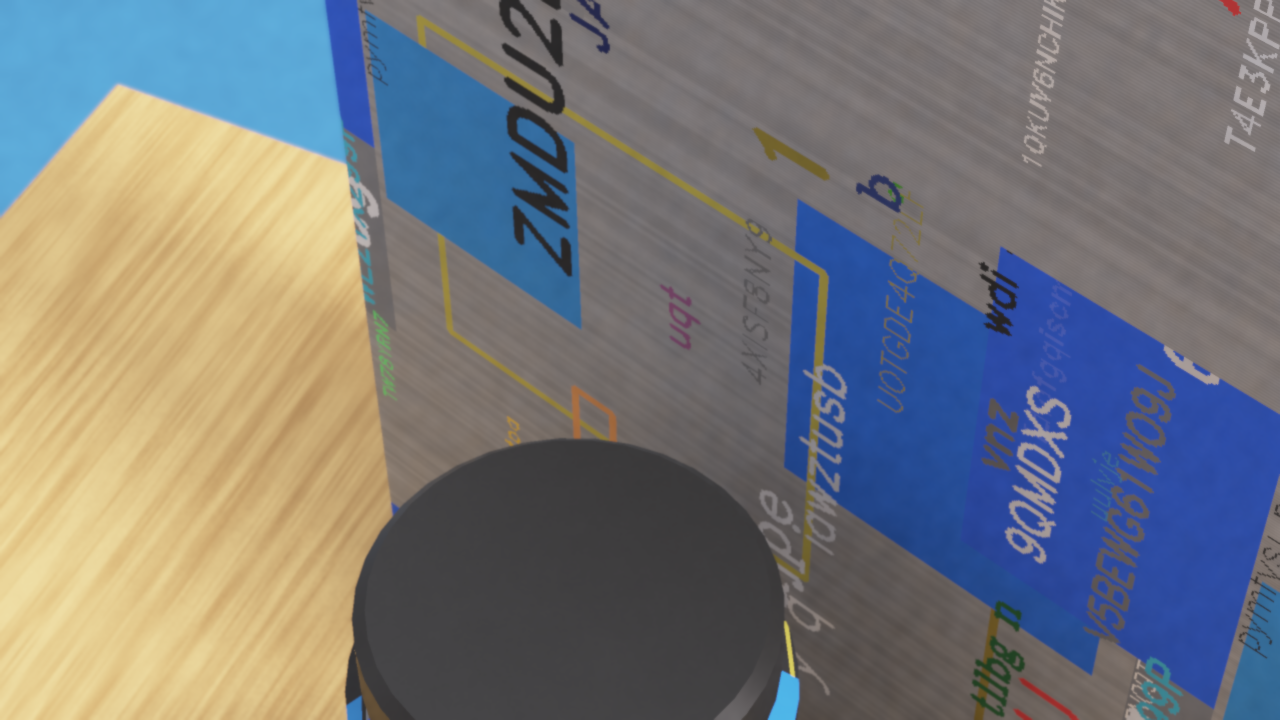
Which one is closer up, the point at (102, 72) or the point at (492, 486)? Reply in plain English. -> Out of the point at (102, 72) and the point at (492, 486), closest to the camera is the point at (492, 486).
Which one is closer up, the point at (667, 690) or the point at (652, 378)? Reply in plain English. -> Out of the point at (667, 690) and the point at (652, 378), closest to the camera is the point at (667, 690).
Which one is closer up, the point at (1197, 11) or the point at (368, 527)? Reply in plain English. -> Out of the point at (1197, 11) and the point at (368, 527), closest to the camera is the point at (1197, 11).
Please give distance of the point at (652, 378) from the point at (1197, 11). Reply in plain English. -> The Euclidean distance from the point at (652, 378) to the point at (1197, 11) measures 15.3 cm.
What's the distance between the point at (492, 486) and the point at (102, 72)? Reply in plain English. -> The point at (492, 486) and the point at (102, 72) sit about 160.5 cm from each other.
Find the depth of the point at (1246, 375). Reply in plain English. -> In camera coordinates, the point at (1246, 375) has a depth of 33.0 cm.
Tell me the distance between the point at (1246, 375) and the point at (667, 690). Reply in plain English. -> The estimated distance from the point at (667, 690) to the point at (1246, 375) is 9.0 cm.
